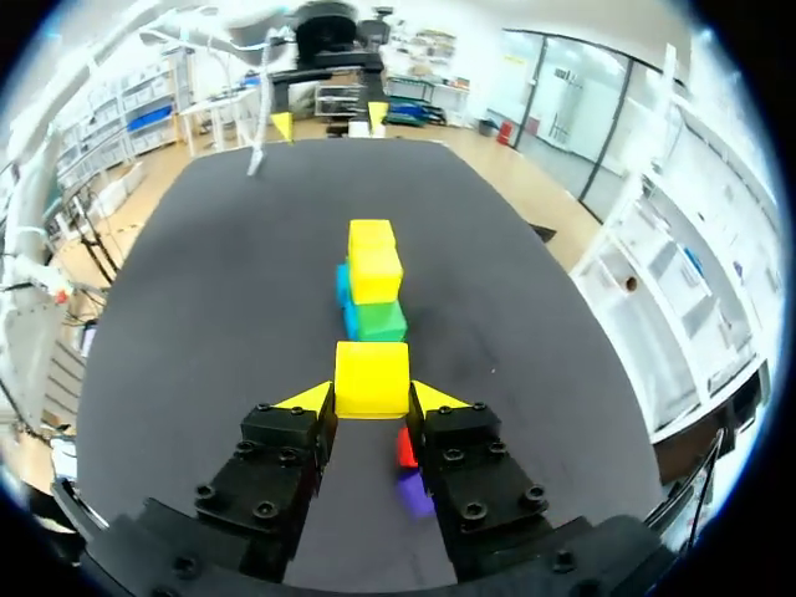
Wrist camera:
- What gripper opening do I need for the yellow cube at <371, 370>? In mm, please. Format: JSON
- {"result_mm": 30}
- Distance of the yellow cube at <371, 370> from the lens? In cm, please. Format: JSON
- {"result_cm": 10.4}
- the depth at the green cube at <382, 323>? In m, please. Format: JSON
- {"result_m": 0.179}
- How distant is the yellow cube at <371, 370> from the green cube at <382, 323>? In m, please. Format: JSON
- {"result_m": 0.075}
